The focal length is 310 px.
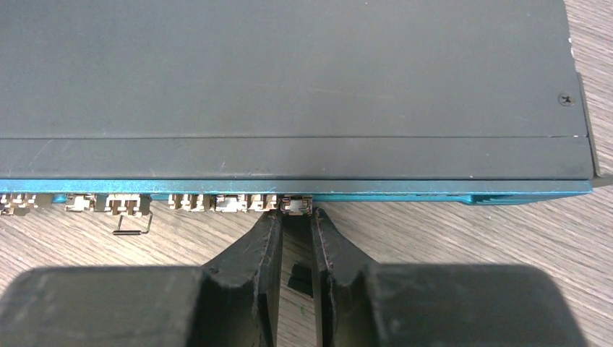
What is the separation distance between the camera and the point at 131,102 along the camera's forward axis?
117mm

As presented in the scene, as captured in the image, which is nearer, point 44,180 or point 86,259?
point 44,180

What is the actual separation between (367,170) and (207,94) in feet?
0.215

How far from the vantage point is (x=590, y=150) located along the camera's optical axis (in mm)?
106

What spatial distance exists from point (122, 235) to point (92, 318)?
0.465 ft

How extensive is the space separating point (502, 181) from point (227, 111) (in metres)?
0.099

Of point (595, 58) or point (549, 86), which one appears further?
point (595, 58)

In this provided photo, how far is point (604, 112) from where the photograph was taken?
159 millimetres

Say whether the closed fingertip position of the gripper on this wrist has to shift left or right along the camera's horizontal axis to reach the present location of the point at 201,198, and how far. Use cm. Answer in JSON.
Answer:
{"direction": "left", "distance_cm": 3.4}

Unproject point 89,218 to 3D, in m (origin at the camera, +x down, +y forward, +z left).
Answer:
(0.021, 0.156, 0.107)

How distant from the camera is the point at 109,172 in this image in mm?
112

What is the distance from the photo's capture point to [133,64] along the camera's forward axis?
0.120m

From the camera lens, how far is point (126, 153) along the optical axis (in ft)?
0.372

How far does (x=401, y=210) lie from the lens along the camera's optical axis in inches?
5.99

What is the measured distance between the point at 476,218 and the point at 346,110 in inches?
3.53

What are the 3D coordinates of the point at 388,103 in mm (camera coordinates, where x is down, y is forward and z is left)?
(-27, 112, -31)

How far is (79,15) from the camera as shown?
5.02 inches

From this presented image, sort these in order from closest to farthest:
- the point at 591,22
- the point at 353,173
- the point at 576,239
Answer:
the point at 353,173 → the point at 576,239 → the point at 591,22

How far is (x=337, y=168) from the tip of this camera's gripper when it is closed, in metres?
0.048

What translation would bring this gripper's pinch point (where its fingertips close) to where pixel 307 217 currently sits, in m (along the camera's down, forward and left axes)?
(0.001, 0.003, -0.005)

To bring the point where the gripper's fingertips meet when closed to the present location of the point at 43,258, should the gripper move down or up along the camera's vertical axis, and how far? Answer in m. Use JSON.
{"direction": "down", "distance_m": 0.022}

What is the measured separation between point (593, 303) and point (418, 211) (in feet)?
0.283

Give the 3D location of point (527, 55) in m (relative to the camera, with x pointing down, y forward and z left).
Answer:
(-0.045, 0.114, -0.083)

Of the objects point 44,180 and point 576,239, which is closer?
point 44,180

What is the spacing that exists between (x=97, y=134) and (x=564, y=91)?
0.171 metres

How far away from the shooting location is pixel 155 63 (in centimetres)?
12.0

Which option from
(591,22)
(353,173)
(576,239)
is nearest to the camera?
(353,173)
